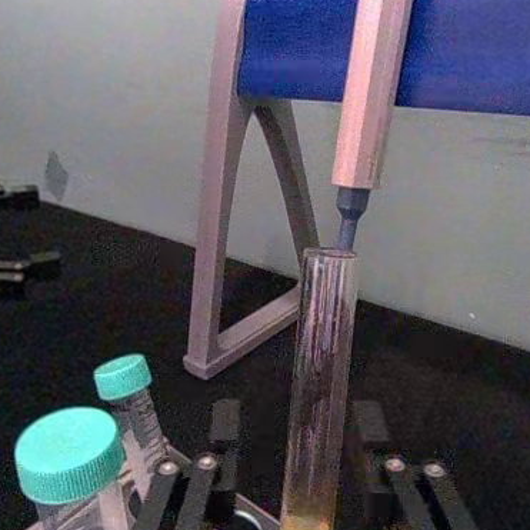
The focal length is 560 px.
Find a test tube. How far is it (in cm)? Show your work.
Pixel: (329, 270)
Opposite edges: (291, 390), (347, 395)
Size in pixels = √((347 - 291)² + (395 - 390)²) = 56 px
True size ≈ 1.8 cm
Distance = focal length · true size / size in pixels = 560 · 1.8 / 56 = 18.0 cm
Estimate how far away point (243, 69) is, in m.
0.376
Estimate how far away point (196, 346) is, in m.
0.422
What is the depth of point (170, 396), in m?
0.404
